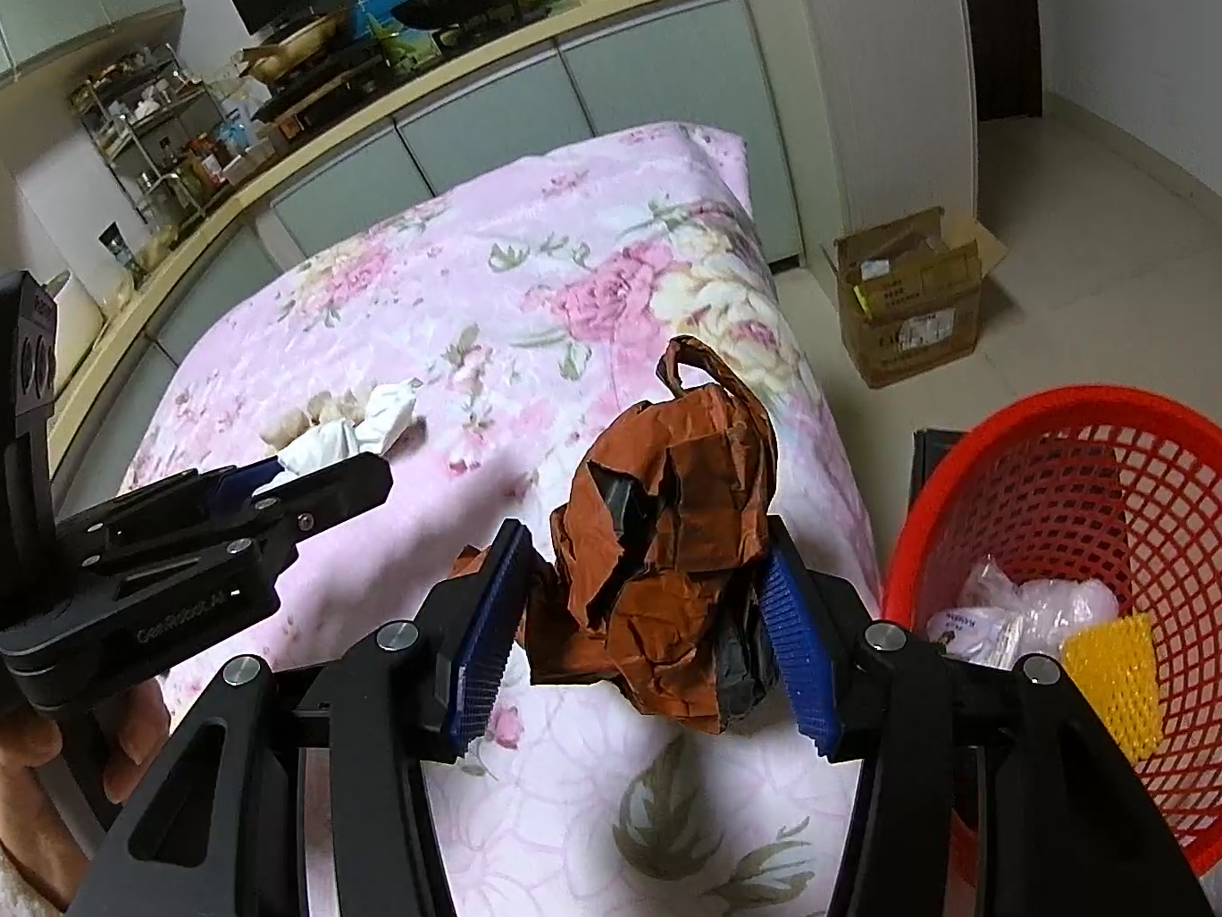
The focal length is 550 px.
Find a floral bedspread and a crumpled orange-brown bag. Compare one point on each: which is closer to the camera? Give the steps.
Floral bedspread: pixel (487, 311), depth ≈ 32.1 cm
Crumpled orange-brown bag: pixel (673, 526), depth ≈ 10.0 cm
Comparison: 10.0 < 32.1
Closer to the camera: crumpled orange-brown bag
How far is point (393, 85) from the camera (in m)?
0.960
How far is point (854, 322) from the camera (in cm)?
96.9
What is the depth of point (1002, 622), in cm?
21.2
